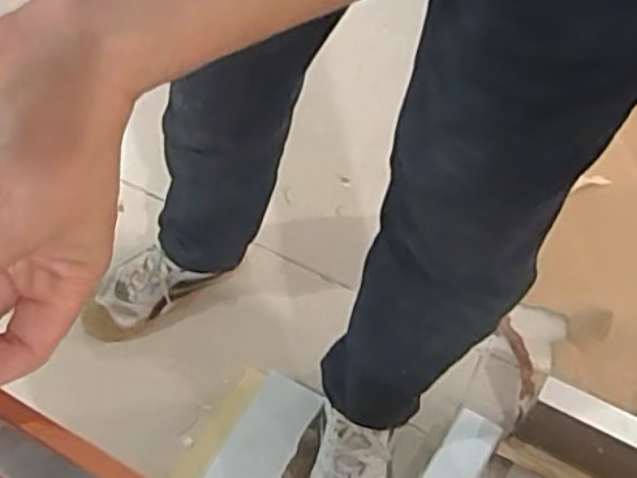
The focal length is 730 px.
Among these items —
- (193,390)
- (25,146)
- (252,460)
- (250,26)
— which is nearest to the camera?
(25,146)

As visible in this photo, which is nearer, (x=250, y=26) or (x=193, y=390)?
(x=250, y=26)

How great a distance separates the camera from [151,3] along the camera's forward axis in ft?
0.846

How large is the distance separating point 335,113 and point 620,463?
2.345 ft

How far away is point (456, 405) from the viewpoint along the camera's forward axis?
1.074 m

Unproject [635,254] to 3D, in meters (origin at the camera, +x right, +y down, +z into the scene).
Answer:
(0.512, 0.034, 1.308)

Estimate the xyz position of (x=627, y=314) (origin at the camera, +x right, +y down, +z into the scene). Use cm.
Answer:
(46.7, 12.4, 120.8)

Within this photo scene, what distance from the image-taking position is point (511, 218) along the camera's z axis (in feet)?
1.995

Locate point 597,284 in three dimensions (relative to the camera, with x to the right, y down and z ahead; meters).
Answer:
(0.432, 0.079, 1.239)

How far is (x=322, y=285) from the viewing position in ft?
3.847

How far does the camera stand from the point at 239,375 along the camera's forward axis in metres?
1.058

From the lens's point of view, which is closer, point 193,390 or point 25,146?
point 25,146

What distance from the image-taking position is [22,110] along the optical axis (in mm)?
241

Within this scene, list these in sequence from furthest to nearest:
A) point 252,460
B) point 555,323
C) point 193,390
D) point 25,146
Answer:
point 555,323 > point 193,390 > point 252,460 > point 25,146

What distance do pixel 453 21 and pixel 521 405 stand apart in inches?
27.02

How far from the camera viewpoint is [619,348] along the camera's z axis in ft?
3.794

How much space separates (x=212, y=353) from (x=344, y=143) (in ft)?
1.504

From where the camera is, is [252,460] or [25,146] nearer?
[25,146]

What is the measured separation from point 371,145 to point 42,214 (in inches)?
43.38

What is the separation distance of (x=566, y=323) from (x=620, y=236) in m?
0.239

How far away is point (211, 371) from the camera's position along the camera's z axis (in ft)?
3.492

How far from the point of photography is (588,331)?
1.168 m
